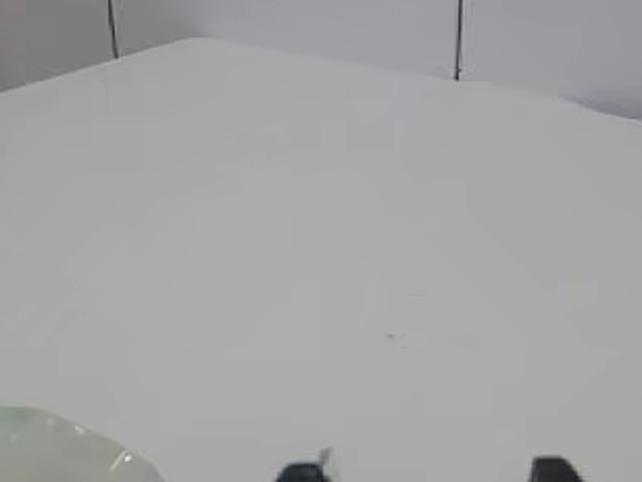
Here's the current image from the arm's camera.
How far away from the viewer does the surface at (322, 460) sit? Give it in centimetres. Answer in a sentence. The depth of the surface at (322, 460) is 41.4 cm.
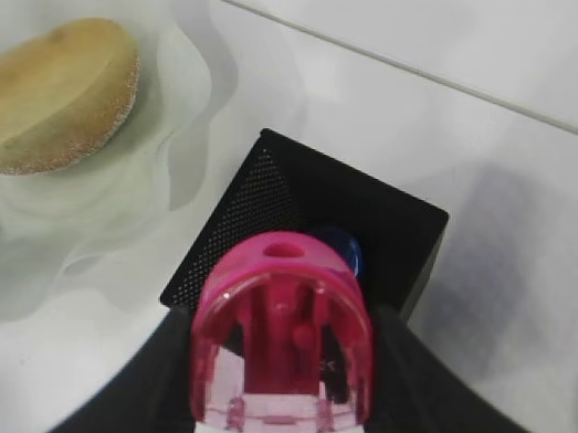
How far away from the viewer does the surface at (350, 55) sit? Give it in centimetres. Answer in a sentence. The depth of the surface at (350, 55) is 32.5 cm.
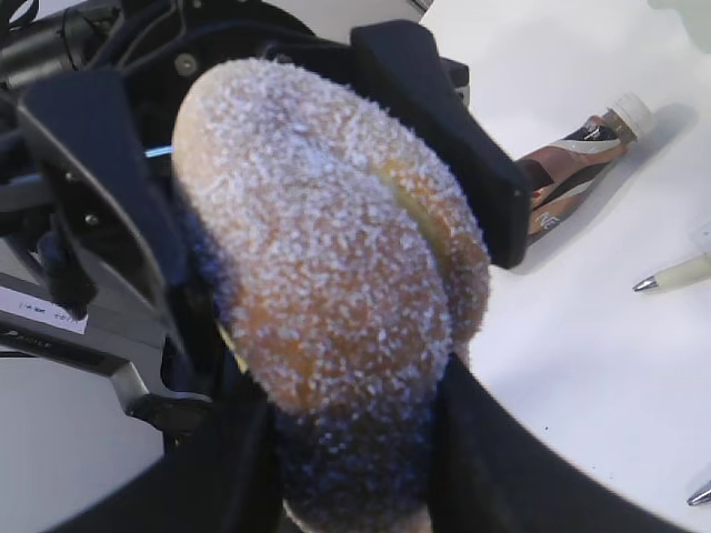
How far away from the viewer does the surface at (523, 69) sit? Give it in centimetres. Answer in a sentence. The depth of the surface at (523, 69) is 55.6 cm.
